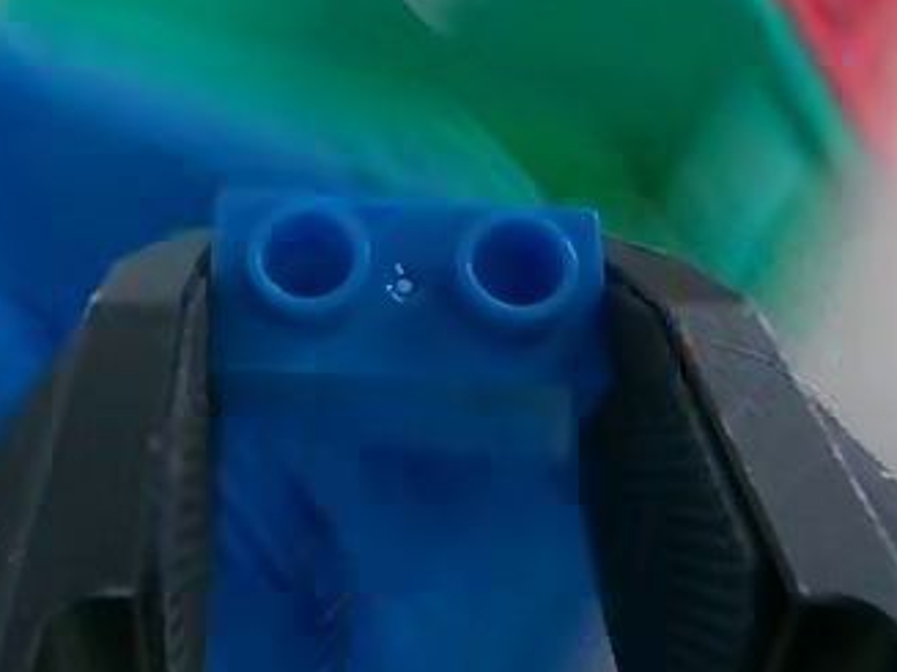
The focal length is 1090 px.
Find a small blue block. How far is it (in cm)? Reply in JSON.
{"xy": [421, 327], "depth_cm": 8.8}
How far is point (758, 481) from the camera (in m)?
0.063
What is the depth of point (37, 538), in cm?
6.3
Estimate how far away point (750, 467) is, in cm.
6.4
